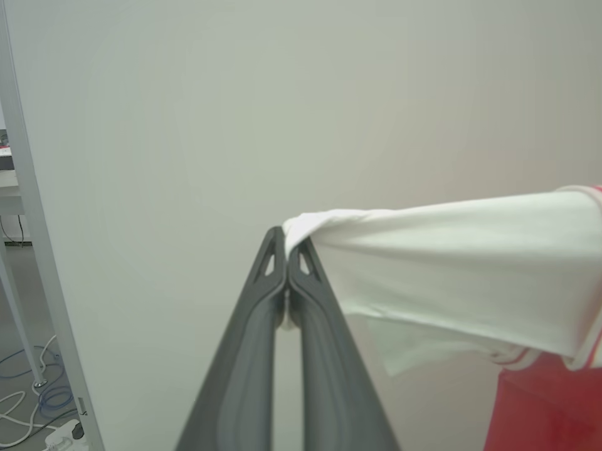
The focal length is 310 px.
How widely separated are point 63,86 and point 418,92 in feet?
1.126

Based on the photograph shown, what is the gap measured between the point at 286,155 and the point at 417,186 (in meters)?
0.133

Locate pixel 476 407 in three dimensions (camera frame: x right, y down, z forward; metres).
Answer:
(0.206, 0.215, 0.375)

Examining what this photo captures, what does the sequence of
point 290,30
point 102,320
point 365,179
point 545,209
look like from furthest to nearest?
1. point 102,320
2. point 365,179
3. point 290,30
4. point 545,209

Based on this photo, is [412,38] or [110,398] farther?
[110,398]

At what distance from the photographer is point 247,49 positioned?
265 mm

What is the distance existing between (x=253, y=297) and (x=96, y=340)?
1.345ft

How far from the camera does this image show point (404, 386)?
1.221 ft

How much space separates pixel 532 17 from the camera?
10.94 inches

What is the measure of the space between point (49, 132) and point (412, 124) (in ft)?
1.197

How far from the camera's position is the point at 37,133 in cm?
28.6

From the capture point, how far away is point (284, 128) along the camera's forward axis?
291 mm

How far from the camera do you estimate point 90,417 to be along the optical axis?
16.04 inches

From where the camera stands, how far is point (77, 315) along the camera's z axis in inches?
14.21

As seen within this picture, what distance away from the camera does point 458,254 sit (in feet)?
0.337

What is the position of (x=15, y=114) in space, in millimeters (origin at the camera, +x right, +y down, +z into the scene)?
(-290, -113, 275)

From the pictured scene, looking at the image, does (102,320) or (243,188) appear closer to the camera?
(243,188)

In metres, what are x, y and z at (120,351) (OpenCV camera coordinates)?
(-0.231, 0.162, 0.373)

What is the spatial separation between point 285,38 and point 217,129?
103mm

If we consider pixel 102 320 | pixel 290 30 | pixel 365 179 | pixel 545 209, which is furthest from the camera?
pixel 102 320

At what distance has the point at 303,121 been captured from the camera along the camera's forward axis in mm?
289

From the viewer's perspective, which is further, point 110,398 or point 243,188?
point 110,398

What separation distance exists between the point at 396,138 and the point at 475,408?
1.081 feet
